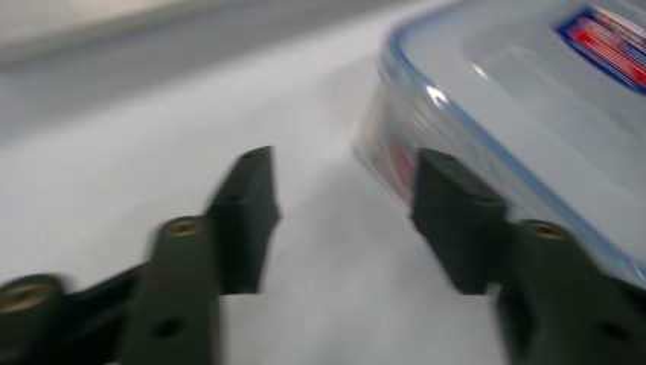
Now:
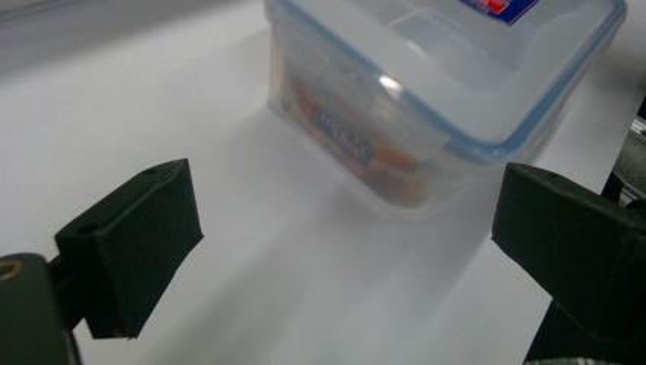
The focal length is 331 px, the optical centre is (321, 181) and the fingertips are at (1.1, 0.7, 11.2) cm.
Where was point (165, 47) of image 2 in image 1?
[246, 81]
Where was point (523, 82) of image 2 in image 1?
out of view
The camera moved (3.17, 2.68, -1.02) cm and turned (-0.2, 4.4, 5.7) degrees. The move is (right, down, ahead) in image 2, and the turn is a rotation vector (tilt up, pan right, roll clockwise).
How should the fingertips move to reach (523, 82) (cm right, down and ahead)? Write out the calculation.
Same point in image 1: out of view, so can't triangulate
Depth ≈ 13.3 cm
Right of the camera = (x − centre x) × depth / focal length = (523 − 321) × 13.3 / 331 = 8.1 cm
Down from the camera = (y − centre y) × depth / focal length = (82 − 181) × 13.3 / 331 = -4.0 cm
Offset = (right, down, depth) − fingertips = (8.1, -4.0, 13.3) − (1.1, 0.7, 11.2) = (7.0, -4.7, 2.1) cm
Between the fingers? no
